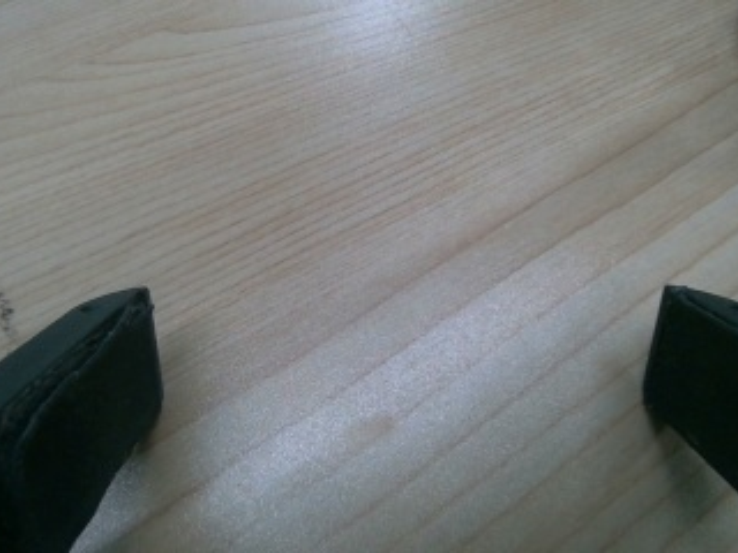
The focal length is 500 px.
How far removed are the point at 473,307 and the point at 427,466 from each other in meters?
0.035

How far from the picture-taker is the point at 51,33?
0.139 metres

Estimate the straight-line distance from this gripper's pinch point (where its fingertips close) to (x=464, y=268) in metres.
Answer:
0.019

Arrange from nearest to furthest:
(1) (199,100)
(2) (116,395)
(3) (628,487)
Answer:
1. (2) (116,395)
2. (3) (628,487)
3. (1) (199,100)

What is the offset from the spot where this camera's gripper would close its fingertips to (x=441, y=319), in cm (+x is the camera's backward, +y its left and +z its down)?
(0.4, -1.1, 0.2)

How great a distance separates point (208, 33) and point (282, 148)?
4.8 cm

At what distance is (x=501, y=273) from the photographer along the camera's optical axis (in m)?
0.116

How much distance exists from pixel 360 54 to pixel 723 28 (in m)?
0.114

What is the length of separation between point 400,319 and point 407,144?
48 millimetres

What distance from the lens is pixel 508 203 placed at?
4.88 inches

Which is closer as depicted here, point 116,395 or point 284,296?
point 116,395

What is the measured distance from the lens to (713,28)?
15.8 centimetres

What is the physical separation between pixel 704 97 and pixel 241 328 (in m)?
0.143

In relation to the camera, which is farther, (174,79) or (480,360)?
(174,79)

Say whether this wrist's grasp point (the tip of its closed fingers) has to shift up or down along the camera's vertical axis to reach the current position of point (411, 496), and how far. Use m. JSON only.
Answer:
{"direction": "down", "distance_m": 0.034}

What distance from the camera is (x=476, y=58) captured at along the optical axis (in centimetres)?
14.5

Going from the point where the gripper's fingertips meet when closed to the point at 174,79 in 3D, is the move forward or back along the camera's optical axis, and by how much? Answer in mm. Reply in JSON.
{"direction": "forward", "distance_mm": 20}

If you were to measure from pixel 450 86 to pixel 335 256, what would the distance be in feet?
0.206

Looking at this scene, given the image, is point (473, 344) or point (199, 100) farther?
point (199, 100)

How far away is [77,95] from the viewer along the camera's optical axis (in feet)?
0.426

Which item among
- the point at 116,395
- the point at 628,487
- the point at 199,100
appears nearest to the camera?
the point at 116,395

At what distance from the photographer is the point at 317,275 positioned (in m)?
0.111

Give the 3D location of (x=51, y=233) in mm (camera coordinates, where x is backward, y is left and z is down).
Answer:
(-112, 73, -10)

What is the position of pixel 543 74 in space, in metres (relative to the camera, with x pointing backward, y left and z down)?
(-0.144, -0.049, -0.057)

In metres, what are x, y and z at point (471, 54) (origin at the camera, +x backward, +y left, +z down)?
(-0.145, -0.029, -0.064)

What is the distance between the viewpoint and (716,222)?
12.7 centimetres

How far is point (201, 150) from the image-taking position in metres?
0.124
